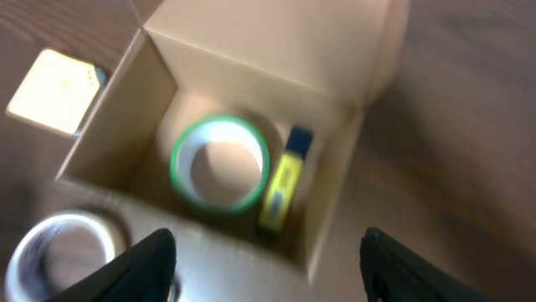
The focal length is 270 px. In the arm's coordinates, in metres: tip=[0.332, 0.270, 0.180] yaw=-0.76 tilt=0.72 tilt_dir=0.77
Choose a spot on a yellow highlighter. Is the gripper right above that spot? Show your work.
Yellow highlighter: pixel (278, 197)
Where the gripper would land: (259, 237)
Offset right in the picture ~ 0.019 m
Offset up in the picture ~ 0.038 m
Picture right, in the arm's axes = (cos(yaw), sin(yaw)) = (cos(-0.76), sin(-0.76)) = (0.725, -0.689)
Picture up, in the arm's axes = (-sin(yaw), cos(yaw)) = (0.689, 0.725)
Move = offset right * picture right + offset up * picture up = 0.019 * (0.725, -0.689) + 0.038 * (0.689, 0.725) = (0.040, 0.014) m
Goal = tip + move = (0.332, 0.270) + (0.040, 0.014) = (0.372, 0.284) m
Distance to move = sqrt(0.040**2 + 0.014**2) = 0.042 m
Lined up (within 0.02 m)? 0.042 >= 0.02, so no
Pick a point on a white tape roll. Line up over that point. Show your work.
White tape roll: pixel (25, 284)
Where the gripper would land: (259, 237)
Offset right in the picture ~ -0.213 m
Offset up in the picture ~ -0.042 m
Picture right, in the arm's axes = (cos(yaw), sin(yaw)) = (cos(-0.76), sin(-0.76)) = (0.725, -0.689)
Picture up, in the arm's axes = (-sin(yaw), cos(yaw)) = (0.689, 0.725)
Move = offset right * picture right + offset up * picture up = -0.213 * (0.725, -0.689) + (-0.042) * (0.689, 0.725) = (-0.183, 0.116) m
Goal = tip + move = (0.332, 0.270) + (-0.183, 0.116) = (0.149, 0.386) m
Distance to move = sqrt((-0.183)**2 + 0.116**2) = 0.217 m
Lined up before the move (within 0.02 m)? 0.217 >= 0.02, so no
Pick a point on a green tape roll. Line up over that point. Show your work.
Green tape roll: pixel (222, 128)
Where the gripper would land: (259, 237)
Offset right in the picture ~ -0.038 m
Offset up in the picture ~ 0.104 m
Picture right, in the arm's axes = (cos(yaw), sin(yaw)) = (cos(-0.76), sin(-0.76)) = (0.725, -0.689)
Picture up, in the arm's axes = (-sin(yaw), cos(yaw)) = (0.689, 0.725)
Move = offset right * picture right + offset up * picture up = -0.038 * (0.725, -0.689) + 0.104 * (0.689, 0.725) = (0.044, 0.102) m
Goal = tip + move = (0.332, 0.270) + (0.044, 0.102) = (0.376, 0.372) m
Distance to move = sqrt(0.044**2 + 0.102**2) = 0.111 m
Lined up before the move (within 0.02 m)? 0.111 >= 0.02, so no
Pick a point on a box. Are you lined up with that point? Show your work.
Box: pixel (283, 63)
Where the gripper would land: (259, 237)
Offset right in the picture ~ 0.016 m
Offset up in the picture ~ 0.134 m
Picture right, in the arm's axes = (cos(yaw), sin(yaw)) = (cos(-0.76), sin(-0.76)) = (0.725, -0.689)
Picture up, in the arm's axes = (-sin(yaw), cos(yaw)) = (0.689, 0.725)
Move = offset right * picture right + offset up * picture up = 0.016 * (0.725, -0.689) + 0.134 * (0.689, 0.725) = (0.104, 0.086) m
Goal = tip + move = (0.332, 0.270) + (0.104, 0.086) = (0.436, 0.356) m
Distance to move = sqrt(0.104**2 + 0.086**2) = 0.135 m
Lined up (within 0.02 m)? 0.135 >= 0.02, so no
